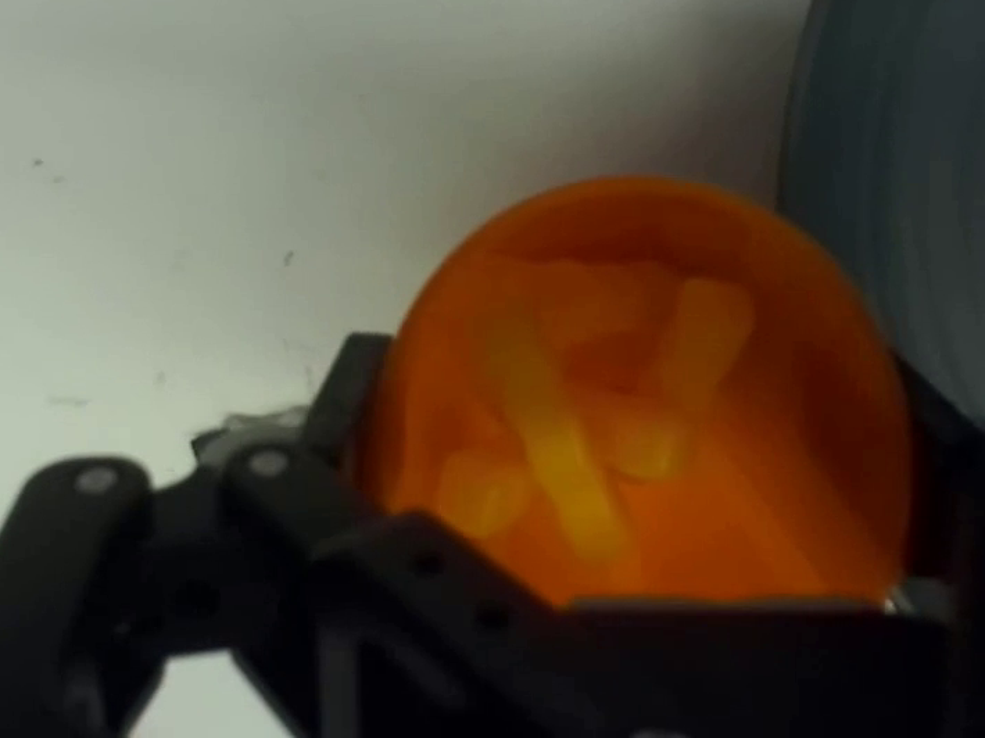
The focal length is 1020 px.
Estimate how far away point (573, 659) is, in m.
0.079
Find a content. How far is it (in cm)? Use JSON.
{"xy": [562, 461], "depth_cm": 14.2}
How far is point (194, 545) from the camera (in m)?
0.112
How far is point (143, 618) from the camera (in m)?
0.111
